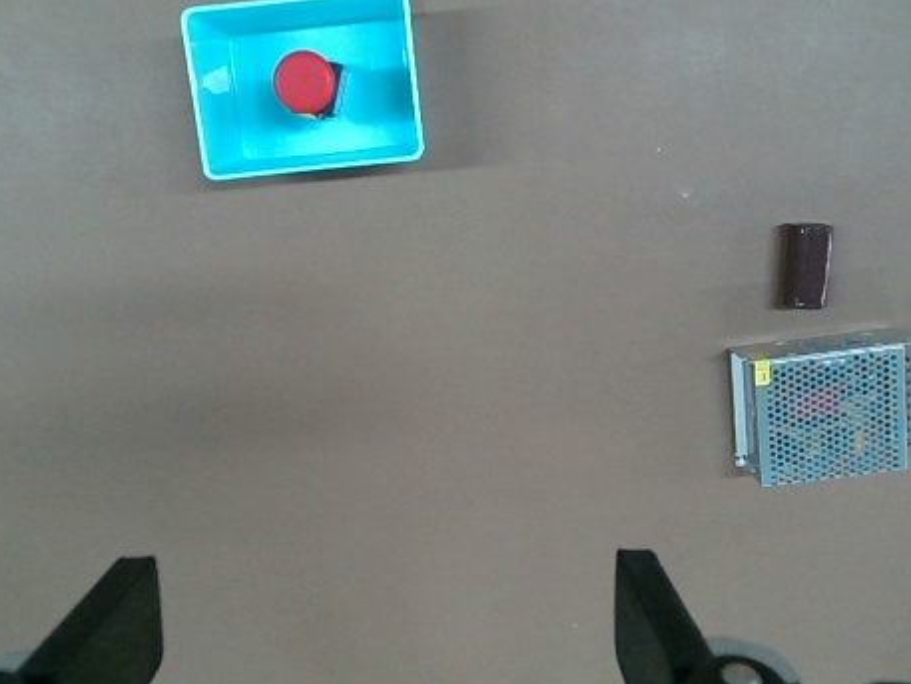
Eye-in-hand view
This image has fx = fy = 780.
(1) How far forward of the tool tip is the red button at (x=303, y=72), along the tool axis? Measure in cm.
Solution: ~33.2 cm
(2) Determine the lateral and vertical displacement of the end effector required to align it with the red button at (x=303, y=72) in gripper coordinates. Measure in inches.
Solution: Left 3.0 in, then up 6.4 in
